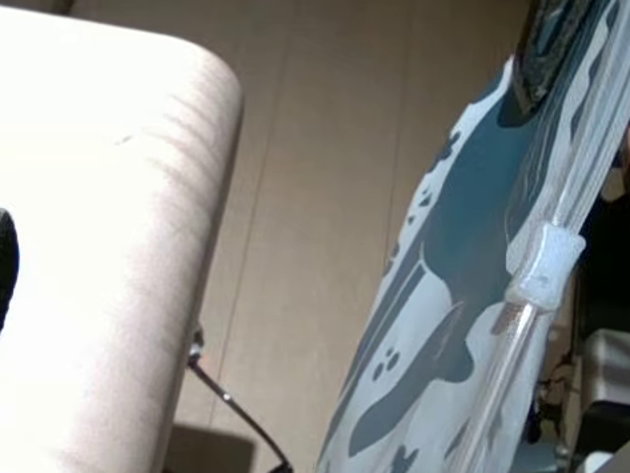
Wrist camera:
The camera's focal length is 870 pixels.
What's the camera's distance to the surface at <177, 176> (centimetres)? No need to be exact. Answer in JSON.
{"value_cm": 39}
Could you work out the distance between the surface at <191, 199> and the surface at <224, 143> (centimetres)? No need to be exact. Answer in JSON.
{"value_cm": 4}
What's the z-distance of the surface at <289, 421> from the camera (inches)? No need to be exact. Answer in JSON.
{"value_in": 44}
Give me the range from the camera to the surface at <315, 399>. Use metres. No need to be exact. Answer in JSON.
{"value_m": 1.15}
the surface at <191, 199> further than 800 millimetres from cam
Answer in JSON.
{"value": false}
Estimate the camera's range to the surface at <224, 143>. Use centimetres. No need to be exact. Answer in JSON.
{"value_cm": 42}
